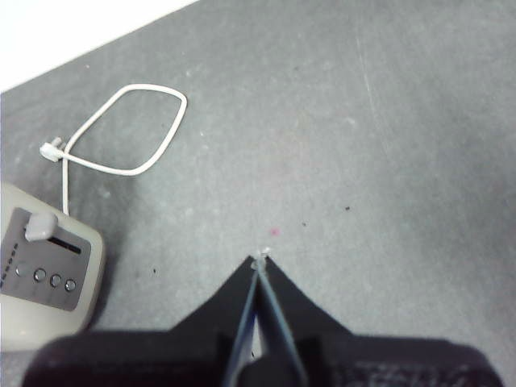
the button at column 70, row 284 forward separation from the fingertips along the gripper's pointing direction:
8.6 inches.
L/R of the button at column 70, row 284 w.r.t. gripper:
Left.
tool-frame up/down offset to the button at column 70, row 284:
Down 6.4 inches.
